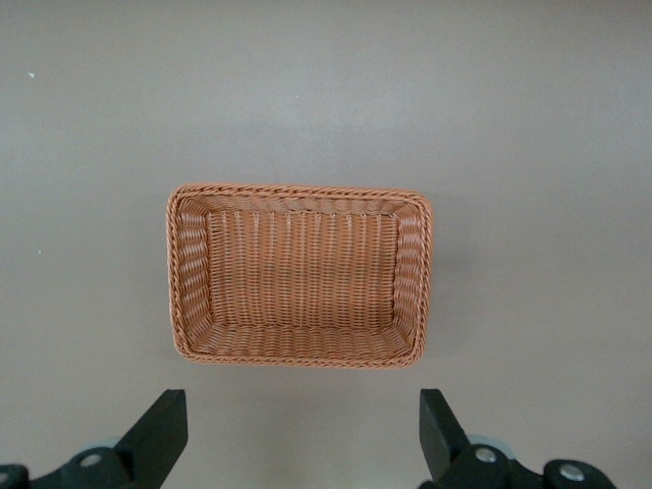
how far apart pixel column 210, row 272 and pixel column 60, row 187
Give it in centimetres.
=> 23.8 centimetres.
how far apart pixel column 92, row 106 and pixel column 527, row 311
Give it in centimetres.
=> 68.2 centimetres.
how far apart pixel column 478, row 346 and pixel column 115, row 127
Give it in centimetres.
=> 60.8 centimetres.
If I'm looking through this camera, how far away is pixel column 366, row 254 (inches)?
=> 22.5 inches.
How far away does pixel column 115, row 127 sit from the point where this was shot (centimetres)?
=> 53.7 centimetres.
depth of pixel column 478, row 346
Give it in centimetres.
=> 59.3 centimetres.
